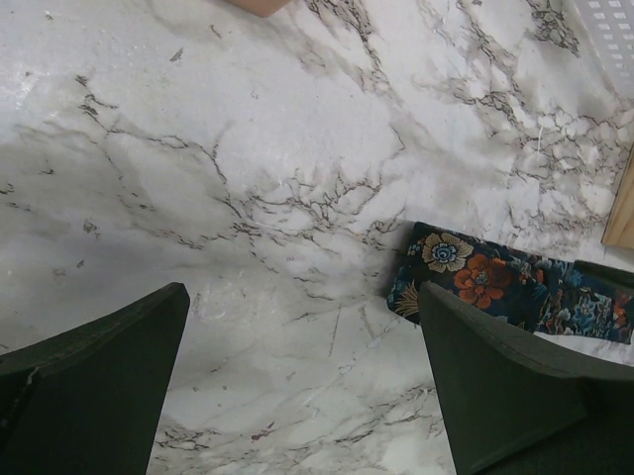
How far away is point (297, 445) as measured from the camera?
226 mm

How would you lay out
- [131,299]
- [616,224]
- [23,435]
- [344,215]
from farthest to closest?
[616,224]
[344,215]
[131,299]
[23,435]

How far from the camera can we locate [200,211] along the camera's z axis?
0.170 m

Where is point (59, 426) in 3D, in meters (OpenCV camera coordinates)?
(-0.052, 0.037, 0.077)

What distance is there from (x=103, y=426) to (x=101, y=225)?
0.277 ft

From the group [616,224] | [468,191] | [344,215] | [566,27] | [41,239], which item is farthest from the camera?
[616,224]

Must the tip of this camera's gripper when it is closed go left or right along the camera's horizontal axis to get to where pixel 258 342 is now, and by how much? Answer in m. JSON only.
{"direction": "left", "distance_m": 0.025}

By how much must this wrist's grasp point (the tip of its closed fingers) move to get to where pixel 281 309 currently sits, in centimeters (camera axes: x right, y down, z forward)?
(-1.3, 1.6, 5.2)

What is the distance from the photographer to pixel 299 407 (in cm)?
22.1

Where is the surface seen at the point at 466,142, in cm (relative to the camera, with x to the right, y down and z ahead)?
(9.4, -6.4, 25.0)

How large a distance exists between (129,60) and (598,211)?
40.6 centimetres

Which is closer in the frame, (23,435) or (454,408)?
(23,435)

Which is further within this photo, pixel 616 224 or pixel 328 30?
pixel 616 224

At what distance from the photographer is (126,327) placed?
10.2 centimetres

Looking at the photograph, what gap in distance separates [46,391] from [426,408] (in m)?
0.265

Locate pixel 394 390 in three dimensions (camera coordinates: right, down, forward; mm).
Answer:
(50, 100, 261)

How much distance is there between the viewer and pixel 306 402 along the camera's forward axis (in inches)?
8.76

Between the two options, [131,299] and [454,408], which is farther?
[131,299]

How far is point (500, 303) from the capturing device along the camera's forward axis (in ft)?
0.676

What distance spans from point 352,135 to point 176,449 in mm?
179

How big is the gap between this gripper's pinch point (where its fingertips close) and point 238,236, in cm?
5.0

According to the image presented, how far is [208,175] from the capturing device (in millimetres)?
168

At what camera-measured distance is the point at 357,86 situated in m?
0.199

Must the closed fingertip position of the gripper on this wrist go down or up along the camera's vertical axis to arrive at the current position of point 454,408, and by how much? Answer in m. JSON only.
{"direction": "down", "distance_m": 0.030}

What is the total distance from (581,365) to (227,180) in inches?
5.70

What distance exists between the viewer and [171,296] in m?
0.134

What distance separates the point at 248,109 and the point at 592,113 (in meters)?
0.310
